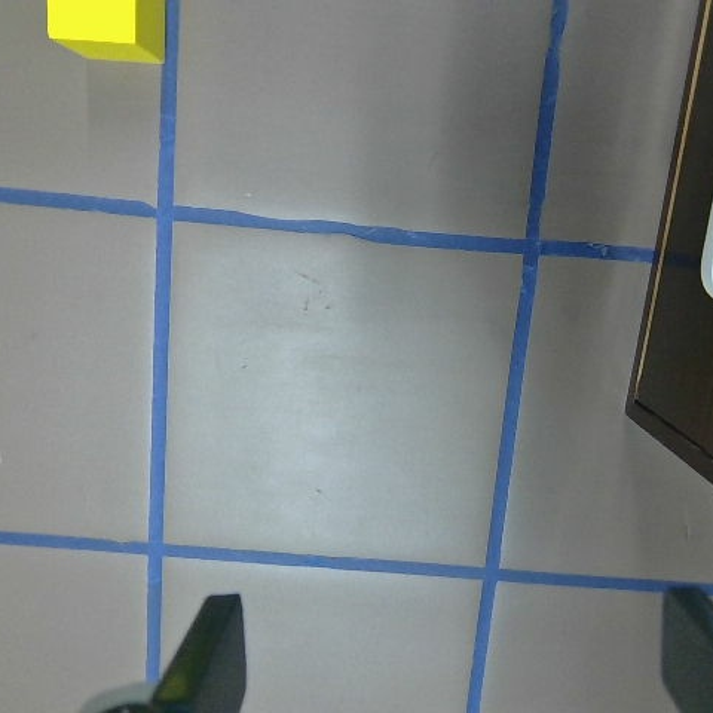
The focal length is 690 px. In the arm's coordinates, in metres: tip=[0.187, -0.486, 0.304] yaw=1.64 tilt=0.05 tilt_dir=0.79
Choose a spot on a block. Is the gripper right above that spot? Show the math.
Block: pixel (118, 30)
Spot straight below the gripper: (399, 373)
Offset right in the picture ~ -0.152 m
Offset up in the picture ~ 0.205 m
Picture right, in the arm's axes = (cos(yaw), sin(yaw)) = (cos(1.64), sin(1.64)) = (-0.069, 0.998)
Picture up, in the arm's axes = (-sin(yaw), cos(yaw)) = (-0.998, -0.069)
Move = offset right * picture right + offset up * picture up = -0.152 * (-0.069, 0.998) + 0.205 * (-0.998, -0.069) = (-0.194, -0.166) m
Target = tip + move = (0.187, -0.486) + (-0.194, -0.166) = (-0.007, -0.652) m
Distance to move = sqrt((-0.194)**2 + (-0.166)**2) = 0.255 m
Lined up (within 0.02 m)? 0.255 >= 0.02, so no
